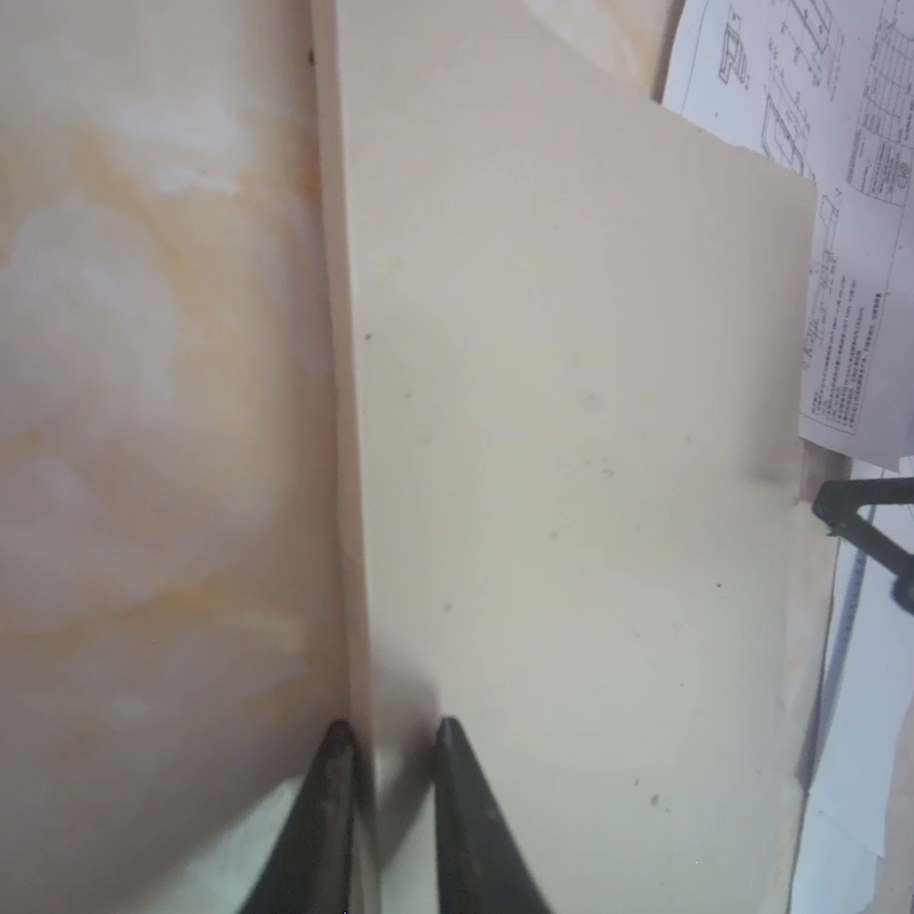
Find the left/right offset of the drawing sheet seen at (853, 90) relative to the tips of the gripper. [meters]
right 0.198 m
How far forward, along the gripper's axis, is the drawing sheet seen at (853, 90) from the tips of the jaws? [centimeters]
about 19.5 cm
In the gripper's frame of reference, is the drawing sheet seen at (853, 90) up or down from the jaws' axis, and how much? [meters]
up 0.119 m
